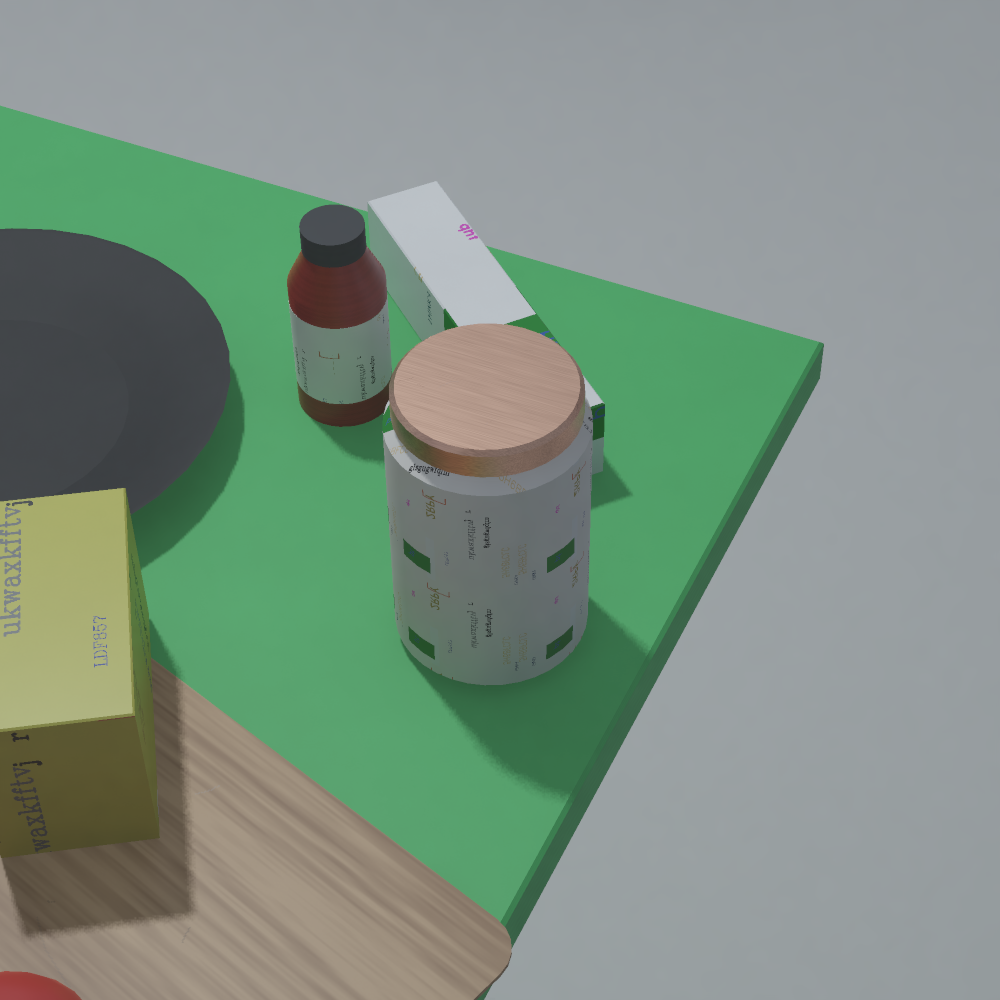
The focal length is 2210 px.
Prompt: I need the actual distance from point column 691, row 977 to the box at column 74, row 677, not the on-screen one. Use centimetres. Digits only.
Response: 84.9

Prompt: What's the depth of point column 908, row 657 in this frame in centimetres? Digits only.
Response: 180.4

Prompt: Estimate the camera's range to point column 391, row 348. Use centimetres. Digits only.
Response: 110.8

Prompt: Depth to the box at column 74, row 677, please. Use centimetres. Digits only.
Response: 85.2

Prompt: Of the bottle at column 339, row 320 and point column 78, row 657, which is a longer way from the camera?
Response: bottle at column 339, row 320

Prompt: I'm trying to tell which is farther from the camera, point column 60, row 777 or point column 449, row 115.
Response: point column 449, row 115

